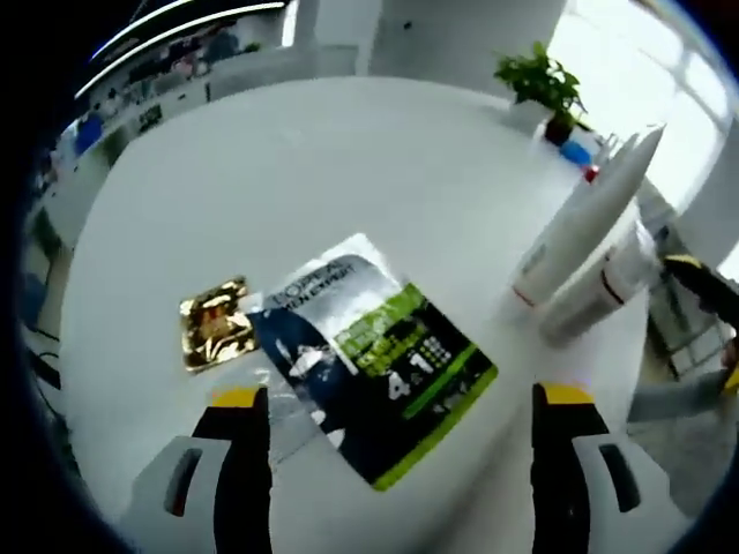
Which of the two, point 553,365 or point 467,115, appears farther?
point 467,115

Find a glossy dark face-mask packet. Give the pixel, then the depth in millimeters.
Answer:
[375,368], 153 millimeters

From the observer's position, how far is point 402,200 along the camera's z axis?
0.832ft

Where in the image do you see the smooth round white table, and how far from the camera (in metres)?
(290, 185), 0.241 metres

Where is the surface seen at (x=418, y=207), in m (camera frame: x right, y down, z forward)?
(0.027, -0.082, 0.252)

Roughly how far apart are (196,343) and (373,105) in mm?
562

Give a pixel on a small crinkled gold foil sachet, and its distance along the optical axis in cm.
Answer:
[217, 323], 14.6 cm

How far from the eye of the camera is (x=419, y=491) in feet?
0.36

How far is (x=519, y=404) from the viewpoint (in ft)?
0.50

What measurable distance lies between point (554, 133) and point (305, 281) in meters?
1.02

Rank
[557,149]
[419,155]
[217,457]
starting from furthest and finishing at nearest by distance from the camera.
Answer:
[557,149] → [419,155] → [217,457]

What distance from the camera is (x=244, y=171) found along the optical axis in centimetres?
24.8

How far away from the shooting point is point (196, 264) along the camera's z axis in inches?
6.58

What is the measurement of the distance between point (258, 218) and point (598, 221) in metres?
0.27

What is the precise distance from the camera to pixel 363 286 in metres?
0.19

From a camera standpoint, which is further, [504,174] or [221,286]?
[504,174]

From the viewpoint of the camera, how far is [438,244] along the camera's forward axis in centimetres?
22.5

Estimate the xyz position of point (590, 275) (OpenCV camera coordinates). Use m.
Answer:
(0.145, -0.006, 0.136)

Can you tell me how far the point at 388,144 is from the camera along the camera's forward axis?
330mm

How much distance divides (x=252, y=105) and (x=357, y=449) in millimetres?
697
